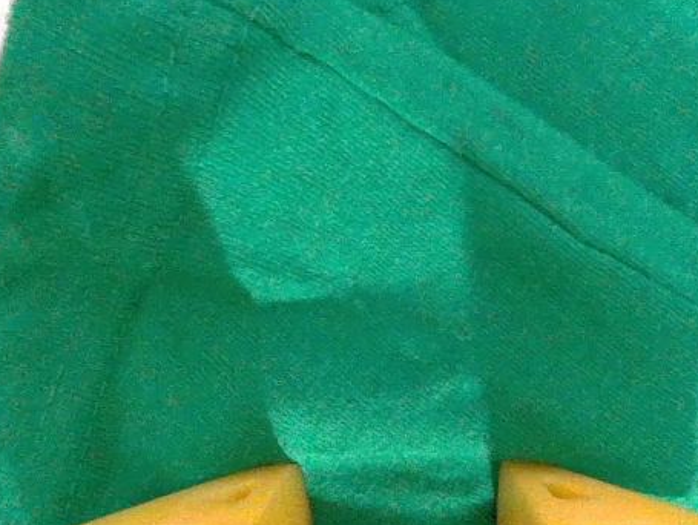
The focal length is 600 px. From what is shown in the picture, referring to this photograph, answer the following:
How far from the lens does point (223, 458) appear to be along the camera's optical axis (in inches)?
3.61

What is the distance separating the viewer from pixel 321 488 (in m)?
0.09

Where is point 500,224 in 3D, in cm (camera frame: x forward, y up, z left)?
(8.5, 0.5, -2.2)

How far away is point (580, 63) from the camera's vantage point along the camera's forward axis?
8.4 cm

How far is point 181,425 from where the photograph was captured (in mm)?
93

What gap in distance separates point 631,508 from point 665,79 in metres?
0.06

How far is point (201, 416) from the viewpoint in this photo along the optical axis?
0.09 metres

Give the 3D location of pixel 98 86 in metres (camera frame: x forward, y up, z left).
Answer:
(0.088, 0.025, 0.035)

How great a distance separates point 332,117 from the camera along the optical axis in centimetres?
8.6

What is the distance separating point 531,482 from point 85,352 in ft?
0.22

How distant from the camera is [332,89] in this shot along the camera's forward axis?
86mm

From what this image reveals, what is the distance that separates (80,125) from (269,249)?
32mm

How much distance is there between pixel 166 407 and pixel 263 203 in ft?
0.11

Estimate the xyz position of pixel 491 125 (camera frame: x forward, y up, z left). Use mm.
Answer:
(84, 19, -20)

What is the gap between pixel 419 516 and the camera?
9.0 cm

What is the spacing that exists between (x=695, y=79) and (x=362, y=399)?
0.07 metres

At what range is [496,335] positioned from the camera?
0.09 meters

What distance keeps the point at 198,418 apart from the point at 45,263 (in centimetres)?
3.2
